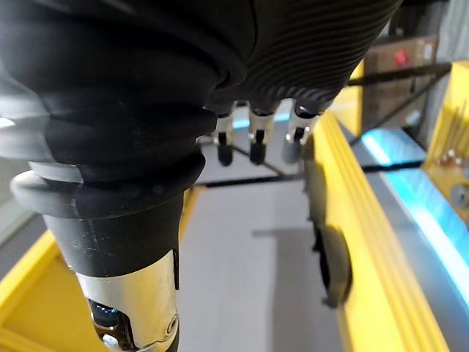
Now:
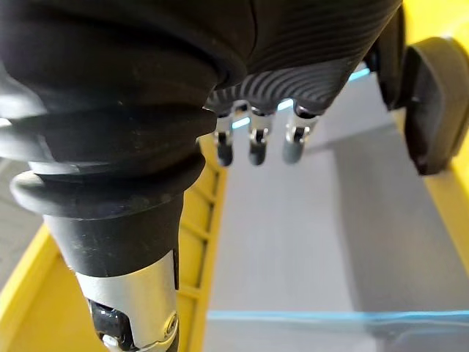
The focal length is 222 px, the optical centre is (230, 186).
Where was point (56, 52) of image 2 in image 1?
on the gripper
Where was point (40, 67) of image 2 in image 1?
on the gripper
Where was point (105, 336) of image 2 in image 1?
on the gripper
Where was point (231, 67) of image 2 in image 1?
on the gripper
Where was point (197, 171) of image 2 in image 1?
on the gripper
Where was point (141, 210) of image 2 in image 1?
on the gripper
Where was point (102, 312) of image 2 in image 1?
on the gripper
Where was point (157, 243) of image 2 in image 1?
on the gripper
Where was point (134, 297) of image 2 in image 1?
on the gripper
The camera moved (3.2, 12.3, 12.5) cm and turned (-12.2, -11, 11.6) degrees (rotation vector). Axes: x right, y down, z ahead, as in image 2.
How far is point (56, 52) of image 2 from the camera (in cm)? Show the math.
Match in image 1: it moves with the camera, so can't triangulate
Depth ≈ 3.8 cm
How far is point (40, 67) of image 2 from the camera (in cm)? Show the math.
Match in image 1: it moves with the camera, so can't triangulate
Depth ≈ 3.7 cm
